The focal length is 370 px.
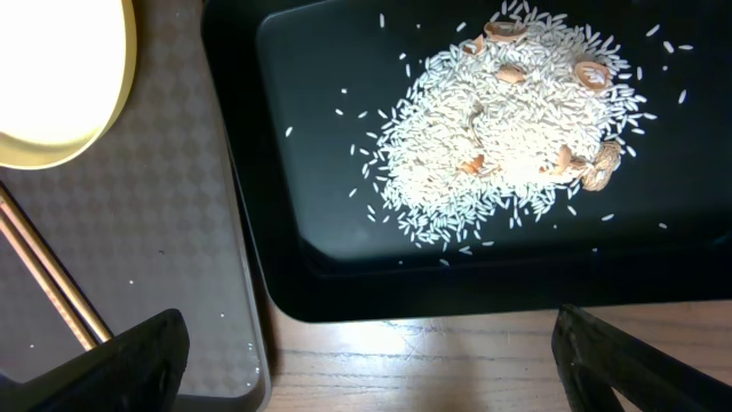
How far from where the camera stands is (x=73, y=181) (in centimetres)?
26.7

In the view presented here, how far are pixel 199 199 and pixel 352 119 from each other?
0.395 feet

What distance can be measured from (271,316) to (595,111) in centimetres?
24.3

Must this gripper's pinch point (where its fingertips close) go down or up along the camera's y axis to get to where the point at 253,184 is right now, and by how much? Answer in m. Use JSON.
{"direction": "up", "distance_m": 0.046}

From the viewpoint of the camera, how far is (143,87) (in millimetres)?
238

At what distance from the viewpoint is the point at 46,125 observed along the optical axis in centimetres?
25.7

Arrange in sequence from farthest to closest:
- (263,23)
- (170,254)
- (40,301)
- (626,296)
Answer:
1. (40,301)
2. (170,254)
3. (263,23)
4. (626,296)

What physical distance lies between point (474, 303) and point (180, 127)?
212mm

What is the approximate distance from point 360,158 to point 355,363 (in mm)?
152

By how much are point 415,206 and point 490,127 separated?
2.46 inches

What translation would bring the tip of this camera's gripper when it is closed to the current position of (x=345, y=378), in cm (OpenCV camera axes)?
(-1.2, 9.5, 18.2)

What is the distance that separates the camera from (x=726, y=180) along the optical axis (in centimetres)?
19.5

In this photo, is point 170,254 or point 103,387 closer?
point 103,387

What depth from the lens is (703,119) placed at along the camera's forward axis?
0.188 m

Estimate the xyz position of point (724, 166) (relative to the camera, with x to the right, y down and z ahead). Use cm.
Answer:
(19.0, -2.0, 19.3)

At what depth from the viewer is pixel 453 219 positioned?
22.5 cm

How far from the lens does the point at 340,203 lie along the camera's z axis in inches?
9.27

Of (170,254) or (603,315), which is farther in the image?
(170,254)

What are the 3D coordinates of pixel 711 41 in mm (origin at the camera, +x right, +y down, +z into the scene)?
(169, -79, 179)

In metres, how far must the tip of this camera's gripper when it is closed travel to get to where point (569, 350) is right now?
0.049

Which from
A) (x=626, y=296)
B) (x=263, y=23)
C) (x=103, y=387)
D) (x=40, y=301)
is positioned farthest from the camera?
(x=40, y=301)

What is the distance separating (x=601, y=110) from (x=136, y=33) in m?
0.274

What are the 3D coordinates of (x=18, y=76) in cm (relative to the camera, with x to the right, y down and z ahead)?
(-23.2, -8.7, 24.8)

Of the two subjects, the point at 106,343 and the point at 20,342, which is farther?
the point at 20,342

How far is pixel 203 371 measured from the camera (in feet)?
0.966

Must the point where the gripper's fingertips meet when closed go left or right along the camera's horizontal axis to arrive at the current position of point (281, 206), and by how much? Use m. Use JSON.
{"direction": "left", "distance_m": 0.051}

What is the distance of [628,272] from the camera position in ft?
0.666
